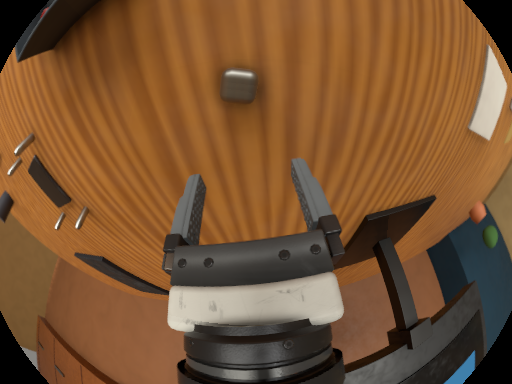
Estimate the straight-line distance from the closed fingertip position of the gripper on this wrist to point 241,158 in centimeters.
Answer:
6.2

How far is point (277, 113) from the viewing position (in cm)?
15.0

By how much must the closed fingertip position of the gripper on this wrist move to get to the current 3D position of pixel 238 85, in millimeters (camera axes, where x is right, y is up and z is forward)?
(-6, 66, -20)

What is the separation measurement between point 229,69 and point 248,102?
0.102 feet

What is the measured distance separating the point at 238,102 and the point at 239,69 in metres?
0.027

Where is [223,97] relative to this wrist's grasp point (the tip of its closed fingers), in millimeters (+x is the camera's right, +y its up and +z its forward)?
(-18, 60, -13)

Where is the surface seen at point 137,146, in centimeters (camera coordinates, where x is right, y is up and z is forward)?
(-13.6, 5.2, 15.7)

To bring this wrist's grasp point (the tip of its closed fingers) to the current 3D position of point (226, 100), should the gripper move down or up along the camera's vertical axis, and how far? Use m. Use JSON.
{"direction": "up", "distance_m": 0.058}

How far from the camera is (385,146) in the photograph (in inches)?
7.12

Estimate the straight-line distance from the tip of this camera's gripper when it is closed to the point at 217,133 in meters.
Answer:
0.063

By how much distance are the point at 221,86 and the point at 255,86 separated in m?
0.026

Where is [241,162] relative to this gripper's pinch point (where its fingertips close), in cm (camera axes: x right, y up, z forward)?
(-0.9, 2.0, 6.1)

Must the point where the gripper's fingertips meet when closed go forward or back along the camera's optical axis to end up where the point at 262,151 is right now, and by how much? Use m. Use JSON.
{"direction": "forward", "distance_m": 0.052}

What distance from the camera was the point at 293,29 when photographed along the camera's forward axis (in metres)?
0.091

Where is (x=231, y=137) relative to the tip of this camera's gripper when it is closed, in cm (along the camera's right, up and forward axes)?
(-1.7, 4.2, 3.6)

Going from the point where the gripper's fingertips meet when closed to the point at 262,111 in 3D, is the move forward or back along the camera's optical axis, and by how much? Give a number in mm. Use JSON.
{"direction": "forward", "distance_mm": 18}

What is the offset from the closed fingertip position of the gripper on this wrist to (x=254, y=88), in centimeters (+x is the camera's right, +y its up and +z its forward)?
(0.6, 6.6, -1.6)

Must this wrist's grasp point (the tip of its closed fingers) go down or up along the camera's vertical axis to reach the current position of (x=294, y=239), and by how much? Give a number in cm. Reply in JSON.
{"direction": "down", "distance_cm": 3.4}

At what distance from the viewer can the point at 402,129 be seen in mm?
160

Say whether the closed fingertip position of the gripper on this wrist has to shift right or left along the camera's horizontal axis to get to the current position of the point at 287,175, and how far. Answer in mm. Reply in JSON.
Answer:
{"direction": "right", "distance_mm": 47}
